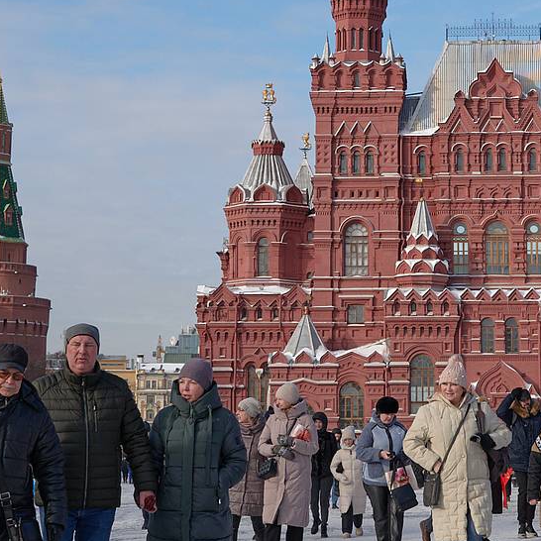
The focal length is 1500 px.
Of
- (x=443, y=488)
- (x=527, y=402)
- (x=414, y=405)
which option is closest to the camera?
(x=443, y=488)

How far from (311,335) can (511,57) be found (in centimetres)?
1708

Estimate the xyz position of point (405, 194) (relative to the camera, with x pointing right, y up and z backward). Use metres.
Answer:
(6.04, 3.37, -66.74)

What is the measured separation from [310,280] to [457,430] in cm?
5636

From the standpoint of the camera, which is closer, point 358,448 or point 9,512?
point 9,512

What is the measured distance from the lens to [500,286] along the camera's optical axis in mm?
64716

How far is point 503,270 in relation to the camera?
65.8 meters

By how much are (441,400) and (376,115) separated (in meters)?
56.8

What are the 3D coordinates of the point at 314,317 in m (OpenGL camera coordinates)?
(1.93, -2.03, -65.69)

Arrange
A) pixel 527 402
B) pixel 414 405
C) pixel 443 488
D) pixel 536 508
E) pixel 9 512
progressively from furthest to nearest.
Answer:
pixel 414 405 > pixel 536 508 > pixel 527 402 > pixel 443 488 > pixel 9 512

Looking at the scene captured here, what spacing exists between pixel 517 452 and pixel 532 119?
49800mm

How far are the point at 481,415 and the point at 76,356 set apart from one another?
11.7 ft

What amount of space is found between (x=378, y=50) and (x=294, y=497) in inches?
2193

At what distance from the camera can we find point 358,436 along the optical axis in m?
20.3

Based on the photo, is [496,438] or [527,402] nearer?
[496,438]

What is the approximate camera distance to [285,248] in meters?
69.3

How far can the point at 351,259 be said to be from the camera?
66777mm

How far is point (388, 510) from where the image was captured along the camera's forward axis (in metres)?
15.7

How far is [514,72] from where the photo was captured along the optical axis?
6939 cm

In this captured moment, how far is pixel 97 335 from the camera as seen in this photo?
859 centimetres

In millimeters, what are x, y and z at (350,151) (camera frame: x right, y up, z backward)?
(3564, 5323, -66772)

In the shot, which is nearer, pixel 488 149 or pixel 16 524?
pixel 16 524

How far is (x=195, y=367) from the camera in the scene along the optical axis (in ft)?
29.0
